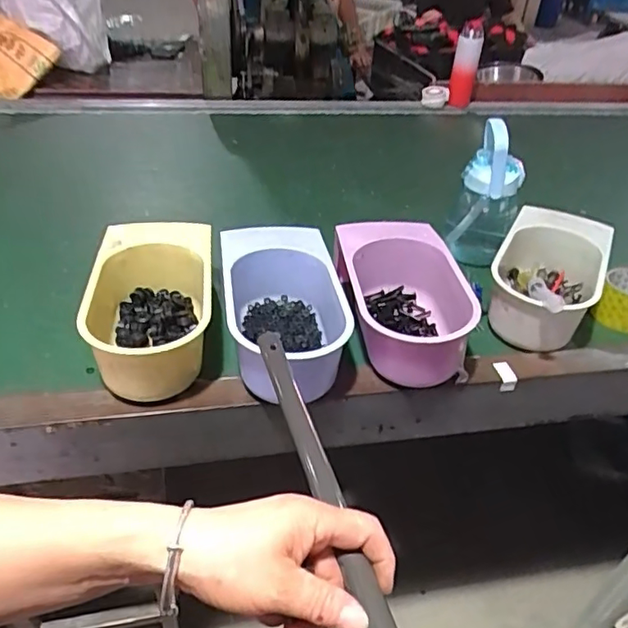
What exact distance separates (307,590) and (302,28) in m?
1.145

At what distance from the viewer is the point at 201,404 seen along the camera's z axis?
632mm

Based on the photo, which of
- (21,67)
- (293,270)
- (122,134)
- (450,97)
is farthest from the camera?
(450,97)

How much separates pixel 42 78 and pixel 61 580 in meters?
1.121

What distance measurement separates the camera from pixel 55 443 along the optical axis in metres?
0.619

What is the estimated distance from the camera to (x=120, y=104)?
41.86 inches

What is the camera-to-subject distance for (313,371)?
1.964 feet

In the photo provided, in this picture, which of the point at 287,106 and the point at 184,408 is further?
the point at 287,106

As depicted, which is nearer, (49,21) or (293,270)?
(293,270)

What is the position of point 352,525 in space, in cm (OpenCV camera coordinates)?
(2.3, 12.6, 34.1)

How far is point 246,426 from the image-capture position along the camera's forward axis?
25.86 inches

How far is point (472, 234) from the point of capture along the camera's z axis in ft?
3.045

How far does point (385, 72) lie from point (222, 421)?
1.257 metres

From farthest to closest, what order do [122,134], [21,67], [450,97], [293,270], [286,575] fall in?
[450,97] → [21,67] → [122,134] → [293,270] → [286,575]

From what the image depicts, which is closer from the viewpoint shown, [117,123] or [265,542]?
[265,542]

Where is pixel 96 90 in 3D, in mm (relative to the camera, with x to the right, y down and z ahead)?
(-438, -450, 1153)

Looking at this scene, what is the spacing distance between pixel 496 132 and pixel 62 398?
0.661 meters

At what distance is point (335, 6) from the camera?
1.366 m

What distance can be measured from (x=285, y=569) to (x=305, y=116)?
1.004m

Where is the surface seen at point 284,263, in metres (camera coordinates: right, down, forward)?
(-0.038, -0.064, 0.730)

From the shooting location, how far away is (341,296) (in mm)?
749

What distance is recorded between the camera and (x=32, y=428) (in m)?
0.600

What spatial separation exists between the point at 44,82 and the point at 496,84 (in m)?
1.050
